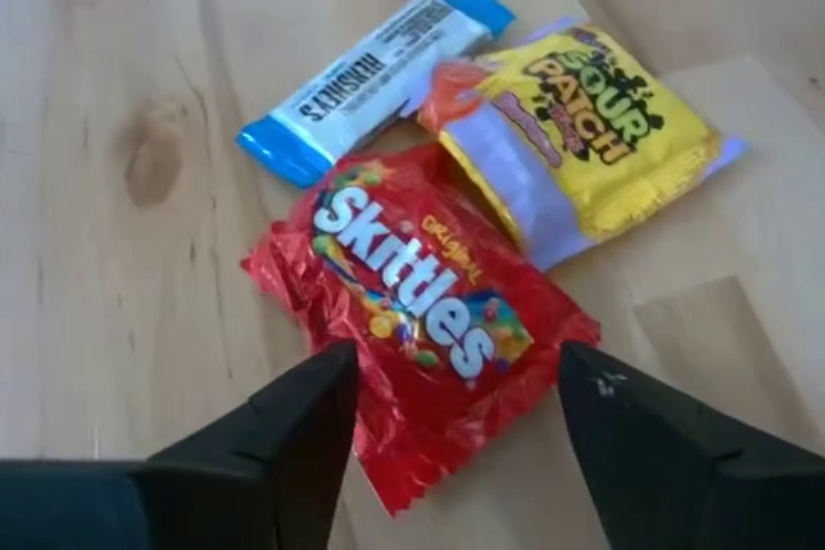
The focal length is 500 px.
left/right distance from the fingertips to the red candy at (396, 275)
1.5 centimetres to the left
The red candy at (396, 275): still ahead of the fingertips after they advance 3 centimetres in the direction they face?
no
